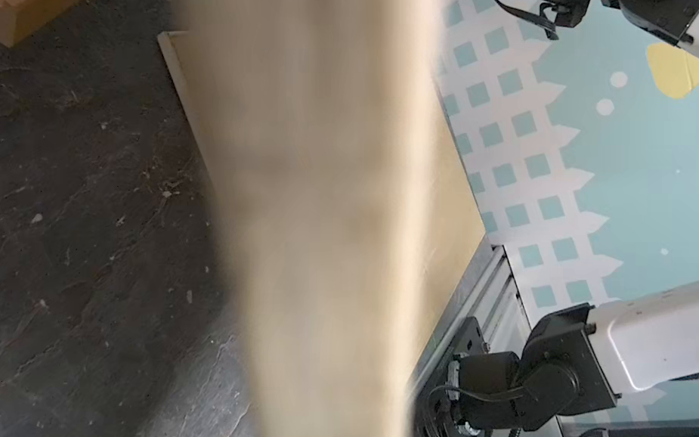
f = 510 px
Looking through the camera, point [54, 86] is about 0.233 meters away.
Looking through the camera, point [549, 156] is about 0.715 meters away.
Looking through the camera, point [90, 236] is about 0.238 meters away.
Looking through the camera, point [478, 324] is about 0.611 meters away.
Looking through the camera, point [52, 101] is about 0.232 meters away.
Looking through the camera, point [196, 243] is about 0.290 meters away.
